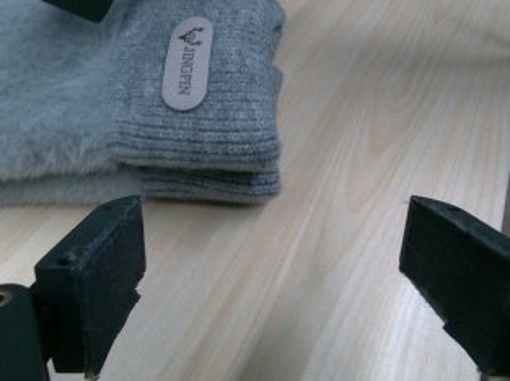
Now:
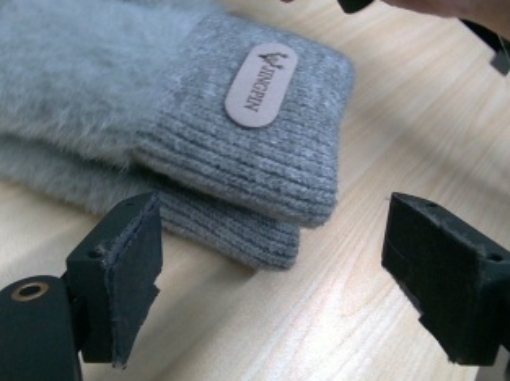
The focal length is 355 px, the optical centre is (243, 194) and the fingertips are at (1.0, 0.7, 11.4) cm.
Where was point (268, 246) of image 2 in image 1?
[250, 181]
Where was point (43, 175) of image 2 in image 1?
[59, 190]
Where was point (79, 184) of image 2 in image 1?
[87, 188]
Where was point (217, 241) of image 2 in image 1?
[210, 192]
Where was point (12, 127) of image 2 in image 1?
[24, 176]
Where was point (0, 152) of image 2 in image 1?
[25, 186]
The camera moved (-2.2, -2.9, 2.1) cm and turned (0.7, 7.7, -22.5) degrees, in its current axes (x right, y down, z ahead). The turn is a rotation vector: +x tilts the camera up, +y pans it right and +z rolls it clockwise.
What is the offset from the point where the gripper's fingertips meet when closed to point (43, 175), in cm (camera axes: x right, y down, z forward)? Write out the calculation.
Match in image 1: (59, 190)
Lens distortion: small
With the camera's turn undone = (59, 190) rotated by (-0.7, -7.7, 22.5) degrees = (12, 109)
Parallax in y = 109 − 175 = -66 px
Pixels from centre = 109 − 194 = -85 px
Depth = (focal length × move down − pixels from centre × move ahead) / parallax = (355 × (-2.9) − (-85) × 2.1) / (-66) = (-1029.5 − (-178.5)) / (-66) = -851 / (-66) = 12.9 cm
Right of the camera = (x − centre x) × depth / focal length = (43 − 243) × 12.9 / 355 = -7.3 cm
Down from the camera = (y − centre y) × depth / focal length = (175 − 194) × 12.9 / 355 = -0.7 cm
Offset = (right, down, depth) − fingertips = (-7.3, -0.7, 12.9) − (1.0, 0.7, 11.4) = (-8.3, -1.4, 1.5) cm
Between the fingers? no
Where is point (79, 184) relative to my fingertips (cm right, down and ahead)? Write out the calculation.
Match in image 1: (87, 188)
Lens distortion: small
With the camera's turn undone = (87, 188) rotated by (-0.7, -7.7, 22.5) degrees = (42, 119)
Parallax in y = 119 − 184 = -65 px
Pixels from centre = 119 − 194 = -75 px
Depth = (focal length × move down − pixels from centre × move ahead) / parallax = (355 × (-2.9) − (-75) × 2.1) / (-65) = (-1029.5 − (-157.5)) / (-65) = -872 / (-65) = 13.4 cm
Right of the camera = (x − centre x) × depth / focal length = (79 − 243) × 13.4 / 355 = -6.2 cm
Down from the camera = (y − centre y) × depth / focal length = (184 − 194) × 13.4 / 355 = -0.4 cm
Offset = (right, down, depth) − fingertips = (-6.2, -0.4, 13.4) − (1.0, 0.7, 11.4) = (-7.2, -1.1, 2.0) cm
Between the fingers? no
